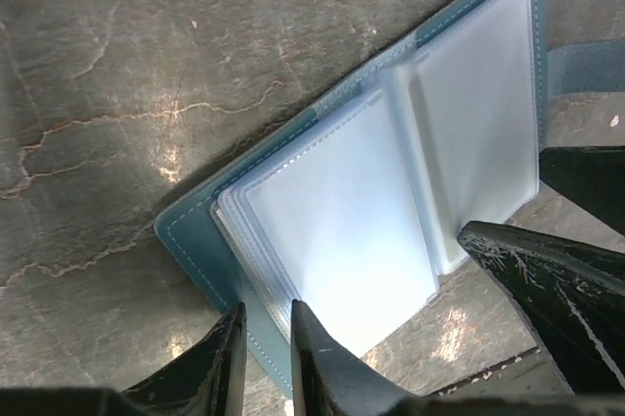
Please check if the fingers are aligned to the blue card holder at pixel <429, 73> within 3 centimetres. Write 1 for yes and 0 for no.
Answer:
0
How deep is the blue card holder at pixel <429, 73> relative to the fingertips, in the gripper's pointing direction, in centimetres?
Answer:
5.4
